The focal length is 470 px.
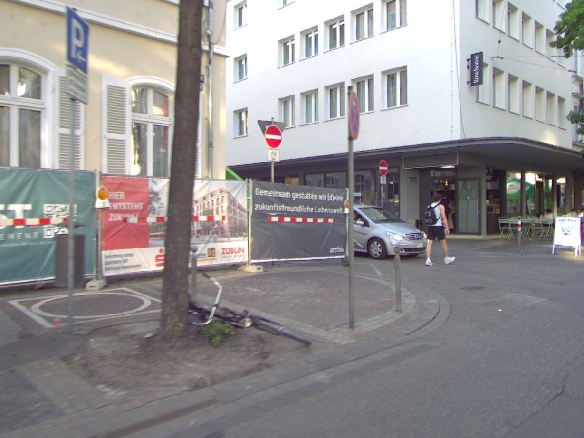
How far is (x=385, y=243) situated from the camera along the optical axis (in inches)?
549

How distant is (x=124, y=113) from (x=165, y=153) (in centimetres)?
155

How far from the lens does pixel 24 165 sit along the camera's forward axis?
25.6 ft

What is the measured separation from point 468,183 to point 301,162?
7838 millimetres

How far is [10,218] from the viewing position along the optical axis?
6.88 meters

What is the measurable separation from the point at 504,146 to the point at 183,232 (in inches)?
665

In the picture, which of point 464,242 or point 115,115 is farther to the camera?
point 464,242

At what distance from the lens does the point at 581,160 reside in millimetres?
25415

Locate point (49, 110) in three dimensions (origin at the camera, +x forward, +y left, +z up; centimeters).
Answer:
(792, 432, 186)

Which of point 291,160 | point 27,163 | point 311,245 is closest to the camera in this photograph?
point 27,163

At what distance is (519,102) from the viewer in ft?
76.1

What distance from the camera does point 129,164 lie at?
354 inches

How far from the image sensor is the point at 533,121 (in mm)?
24029

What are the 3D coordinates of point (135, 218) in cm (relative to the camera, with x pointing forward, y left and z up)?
(844, 288, 1)

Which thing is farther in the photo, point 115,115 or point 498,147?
point 498,147

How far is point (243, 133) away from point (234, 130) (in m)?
0.59

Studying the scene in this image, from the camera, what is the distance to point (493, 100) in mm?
20859

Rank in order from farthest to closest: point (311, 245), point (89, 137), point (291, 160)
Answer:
point (291, 160) > point (311, 245) > point (89, 137)

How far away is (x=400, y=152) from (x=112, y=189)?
14638mm

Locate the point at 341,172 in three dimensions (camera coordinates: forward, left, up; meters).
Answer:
(27.82, -2.78, 2.61)

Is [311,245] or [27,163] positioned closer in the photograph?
[27,163]

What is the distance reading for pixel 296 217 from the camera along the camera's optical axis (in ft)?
37.7

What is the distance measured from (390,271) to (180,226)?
725cm
